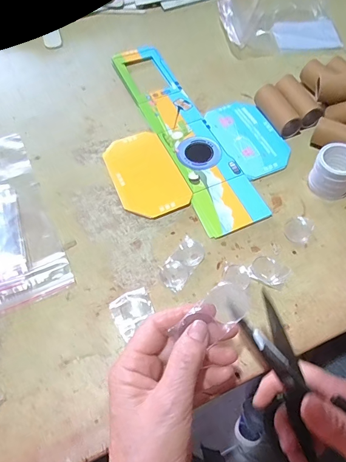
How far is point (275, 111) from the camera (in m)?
0.44
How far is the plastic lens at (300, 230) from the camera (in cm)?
38.1
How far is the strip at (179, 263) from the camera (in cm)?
36.6
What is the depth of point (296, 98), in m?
0.45
